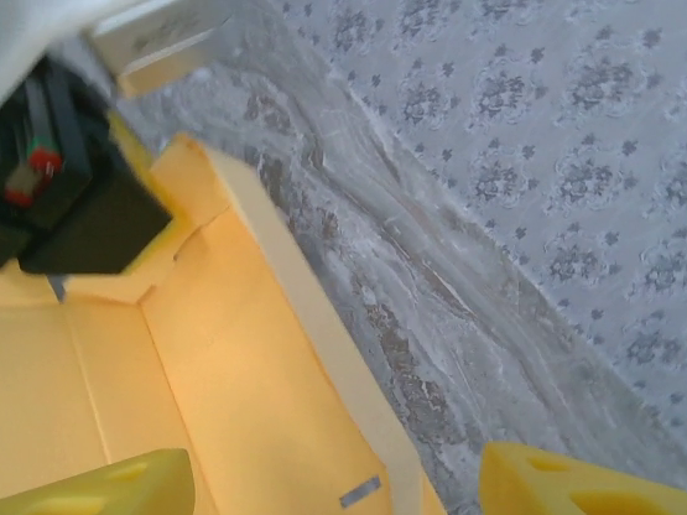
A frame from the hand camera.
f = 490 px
Q1. box visible?
A1. Yes

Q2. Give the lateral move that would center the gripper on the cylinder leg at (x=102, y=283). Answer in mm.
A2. Can't see any cylinder leg

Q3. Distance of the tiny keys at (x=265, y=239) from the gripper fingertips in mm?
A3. Not in this picture

